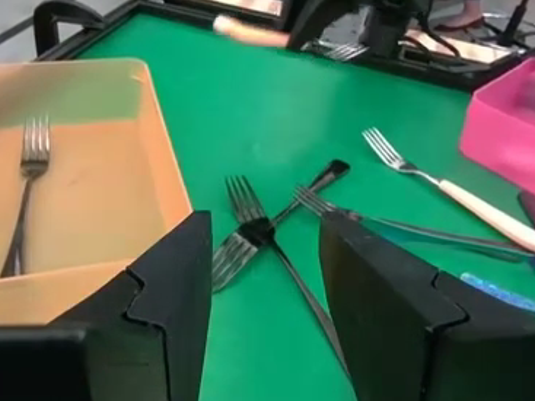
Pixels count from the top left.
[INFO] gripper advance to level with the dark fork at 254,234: 23.6 centimeters.
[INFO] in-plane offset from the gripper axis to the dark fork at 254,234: Right: 1.4 centimeters; down: 13.6 centimeters.
